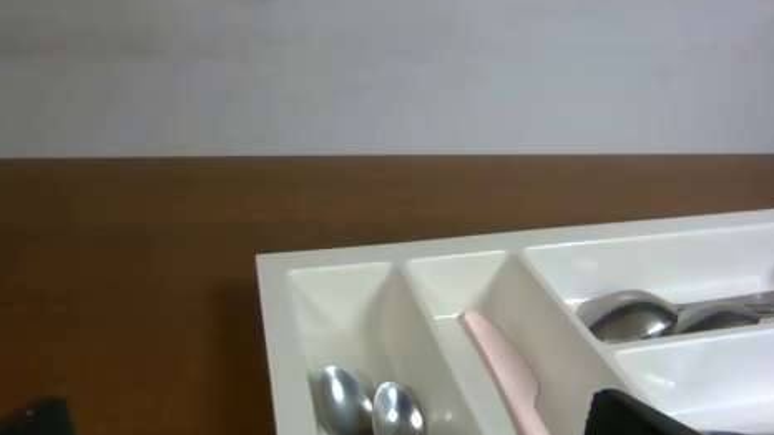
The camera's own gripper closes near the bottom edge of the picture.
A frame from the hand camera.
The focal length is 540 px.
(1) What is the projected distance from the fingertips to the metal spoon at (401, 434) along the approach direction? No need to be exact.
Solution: In the gripper's forward direction, the gap from the tips to the metal spoon at (401, 434) measures 0.13 m.
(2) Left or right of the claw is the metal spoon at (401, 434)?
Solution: The lateral correction needed for the metal spoon at (401, 434) is to the right.
